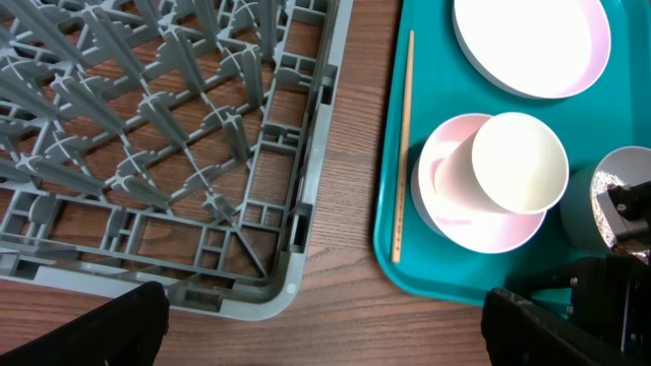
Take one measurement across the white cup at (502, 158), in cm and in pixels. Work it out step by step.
True span ≈ 7.3 cm
Edges: (499, 211), (505, 113)
Span in pixels = √((505 - 499)² + (211 - 113)²) = 98 px
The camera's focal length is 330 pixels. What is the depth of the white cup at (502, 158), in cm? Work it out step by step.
Distance from the camera = focal length × true span / span in pixels = 330 × 7.3 / 98 = 24.6 cm
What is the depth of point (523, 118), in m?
0.243
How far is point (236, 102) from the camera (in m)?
0.304
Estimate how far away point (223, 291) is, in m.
0.203
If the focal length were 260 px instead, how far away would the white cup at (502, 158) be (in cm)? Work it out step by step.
Distance from the camera = focal length × true span / span in pixels = 260 × 7.3 / 98 = 19.4 cm
